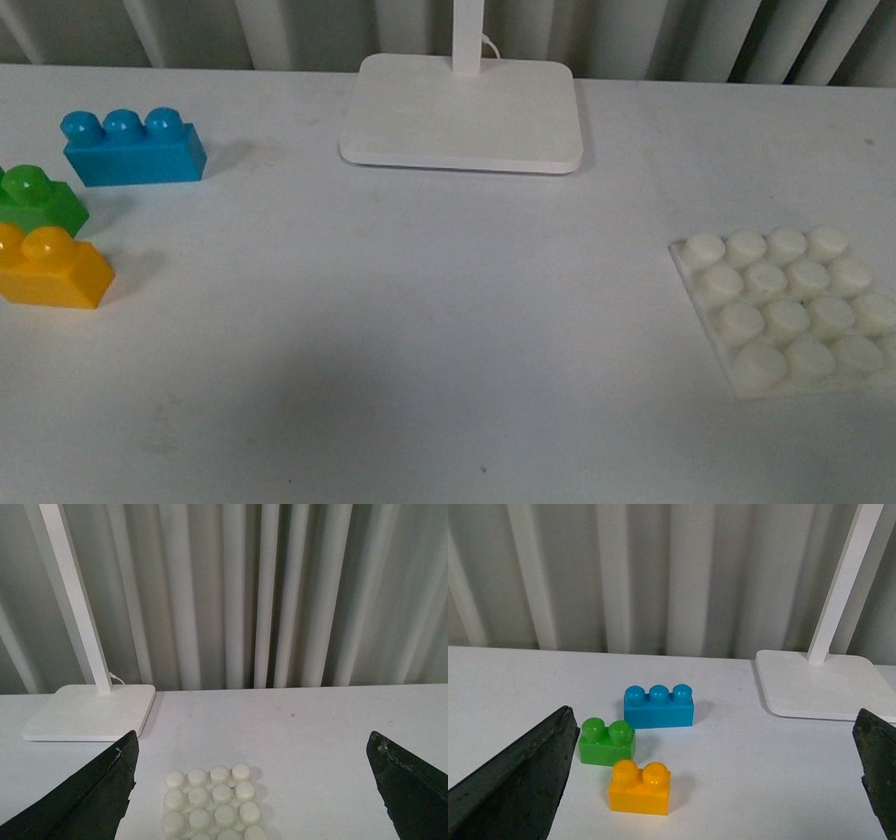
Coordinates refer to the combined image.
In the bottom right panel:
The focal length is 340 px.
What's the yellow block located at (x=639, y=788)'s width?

6.3 cm

